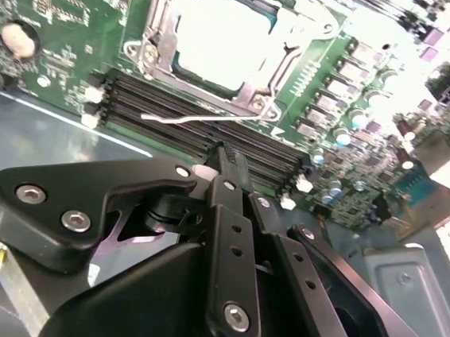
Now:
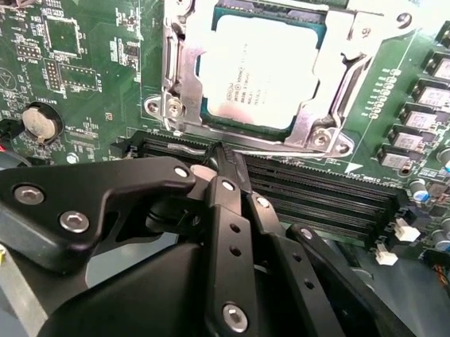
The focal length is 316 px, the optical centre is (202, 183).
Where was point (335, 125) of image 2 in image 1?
[270, 95]
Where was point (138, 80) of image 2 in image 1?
[123, 24]
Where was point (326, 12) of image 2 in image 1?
[279, 8]
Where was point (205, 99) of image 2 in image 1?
[178, 53]
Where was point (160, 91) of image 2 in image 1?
[141, 37]
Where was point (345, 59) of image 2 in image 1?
[286, 46]
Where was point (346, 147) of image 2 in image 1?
[275, 114]
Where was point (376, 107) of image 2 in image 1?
[300, 88]
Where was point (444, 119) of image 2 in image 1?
[341, 106]
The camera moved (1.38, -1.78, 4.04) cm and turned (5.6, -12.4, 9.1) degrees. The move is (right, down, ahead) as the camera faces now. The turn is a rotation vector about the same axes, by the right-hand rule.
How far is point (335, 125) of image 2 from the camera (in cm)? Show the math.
Same point in image 1: (270, 95)
Lens distortion: small
Corrected for the turn = (270, 95) rotated by (-5.6, 12.4, -9.1) degrees = (330, 107)
Shift in y = 107 - 125 = -18 px
Pixels from centre = 107 - 183 = -76 px
Depth = (focal length × move down - pixels from centre × move ahead) / shift = (316 × (-1.78) - (-76) × 4.04) / (-18) = (-562.48 - (-307.04)) / (-18) = -255.44 / (-18) = 14.2 cm
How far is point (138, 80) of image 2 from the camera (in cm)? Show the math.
Same point in image 1: (123, 24)
Lens distortion: small
Corrected for the turn = (123, 24) rotated by (-5.6, 12.4, -9.1) degrees = (175, 74)
Shift in x = 175 - 138 = 37 px
Pixels from centre = 175 - 202 = -27 px
Depth = (focal length × move right - pixels from centre × move ahead) / shift = (316 × 1.38 - (-27) × 4.04) / 37 = (436.08 - (-109.08)) / 37 = 545.16 / 37 = 14.7 cm
